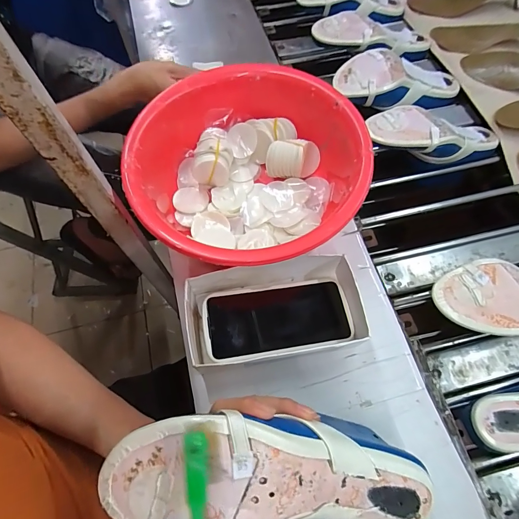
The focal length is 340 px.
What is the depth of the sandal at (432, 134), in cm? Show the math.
Edge pixels: (368, 118), (489, 156)
Physical size parallel to the image plane ≈ 19.6 cm
Apparent size = sqrt((489 - 368)^2 + (156 - 118)^2) = 127 px
Distance = focal length * physical size / apparent size = 340 * 19.6 / 127 = 52.5 cm
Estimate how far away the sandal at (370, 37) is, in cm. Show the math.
Edge pixels: (312, 25), (430, 47)
Physical size parallel to the image plane ≈ 22.3 cm
Apparent size = sqrt((430 - 312)^2 + (47 - 25)^2) = 120 px
Distance = focal length * physical size / apparent size = 340 * 22.3 / 120 = 63.2 cm
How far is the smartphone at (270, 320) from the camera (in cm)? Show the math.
Edge pixels: (207, 331), (345, 308)
Physical size parallel to the image plane ≈ 15.9 cm
Apparent size = sqrt((345 - 207)^2 + (331 - 308)^2) = 140 px
Distance = focal length * physical size / apparent size = 340 * 15.9 / 140 = 38.6 cm
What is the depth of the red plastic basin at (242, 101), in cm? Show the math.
Edge pixels: (122, 164), (374, 164)
Physical size parallel to the image plane ≈ 31.9 cm
Apparent size = 374 - 122 = 252 px
Distance = focal length * physical size / apparent size = 340 * 31.9 / 252 = 43.0 cm
